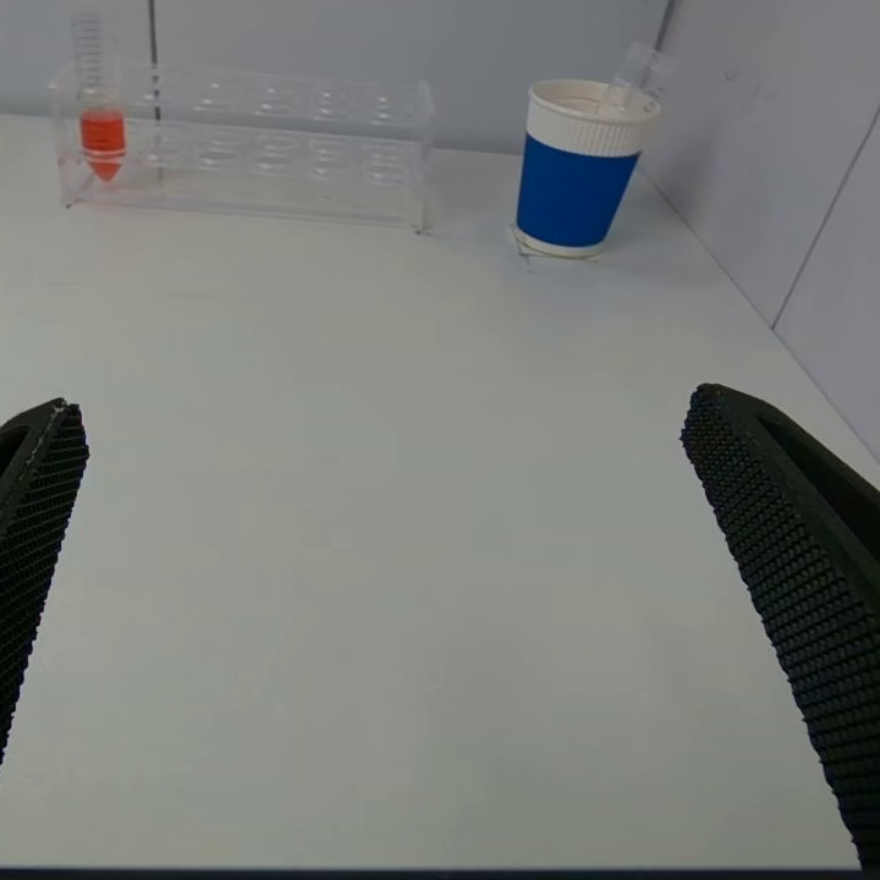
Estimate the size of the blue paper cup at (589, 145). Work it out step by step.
Real span ~ 11.0 cm
Edges: (577, 256), (596, 83)
Span in the image = sqrt((596 - 577)**2 + (256 - 83)**2) = 174 px
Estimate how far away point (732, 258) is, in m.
0.503
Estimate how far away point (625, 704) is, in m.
0.251
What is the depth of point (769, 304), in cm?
45.9
